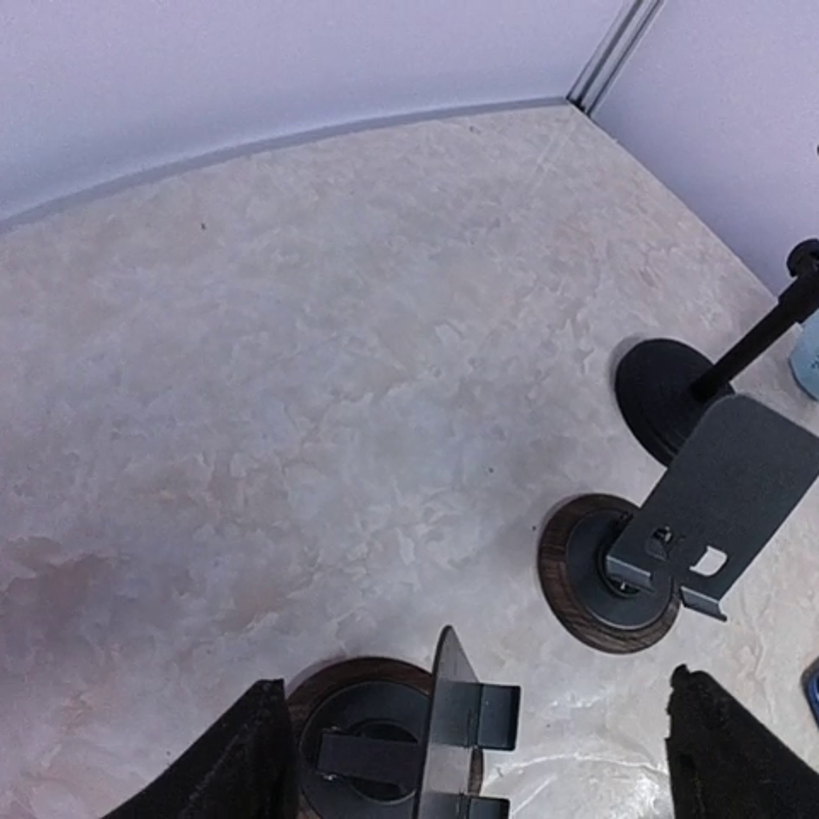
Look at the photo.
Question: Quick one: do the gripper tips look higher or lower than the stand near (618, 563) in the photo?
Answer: The gripper tips are lower in the photo.

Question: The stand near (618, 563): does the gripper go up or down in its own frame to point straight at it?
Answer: The gripper should go down.

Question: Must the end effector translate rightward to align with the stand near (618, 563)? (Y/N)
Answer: Y

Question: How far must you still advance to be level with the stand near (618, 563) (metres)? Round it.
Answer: Still 0.14 metres.

